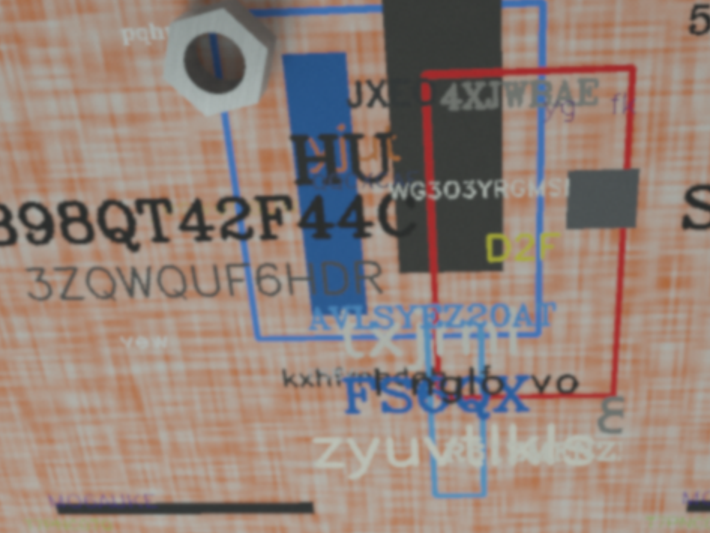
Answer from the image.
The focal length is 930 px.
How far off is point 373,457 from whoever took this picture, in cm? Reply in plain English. The depth at point 373,457 is 39.9 centimeters.
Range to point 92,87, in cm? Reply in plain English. The depth of point 92,87 is 33.6 centimeters.
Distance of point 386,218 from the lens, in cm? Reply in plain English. The depth of point 386,218 is 34.7 centimeters.
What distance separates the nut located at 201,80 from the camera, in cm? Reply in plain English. The nut located at 201,80 sits 32.0 centimeters from the camera.
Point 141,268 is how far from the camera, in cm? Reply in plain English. The camera sees point 141,268 at a depth of 36.8 centimeters.
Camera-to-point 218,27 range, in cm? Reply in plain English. In camera coordinates, point 218,27 has a depth of 30.4 centimeters.
